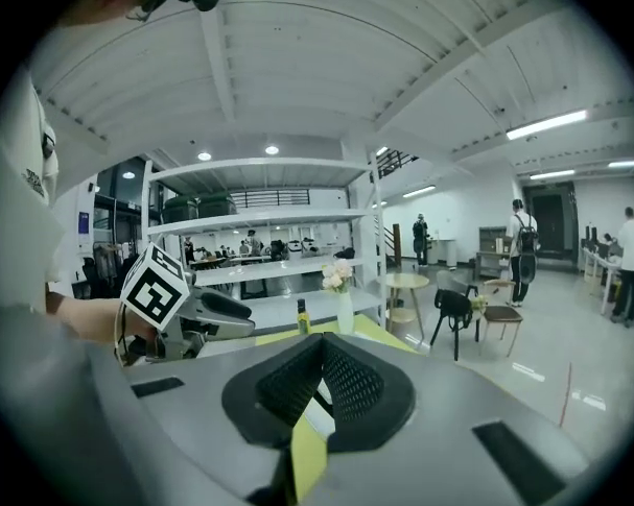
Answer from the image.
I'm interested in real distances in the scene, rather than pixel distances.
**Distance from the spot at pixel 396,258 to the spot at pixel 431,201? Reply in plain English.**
6.9 ft or so.

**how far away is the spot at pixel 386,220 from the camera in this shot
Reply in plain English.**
Approximately 19.2 ft.

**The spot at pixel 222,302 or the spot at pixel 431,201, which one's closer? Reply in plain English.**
The spot at pixel 222,302, it seems.

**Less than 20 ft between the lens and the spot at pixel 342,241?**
yes

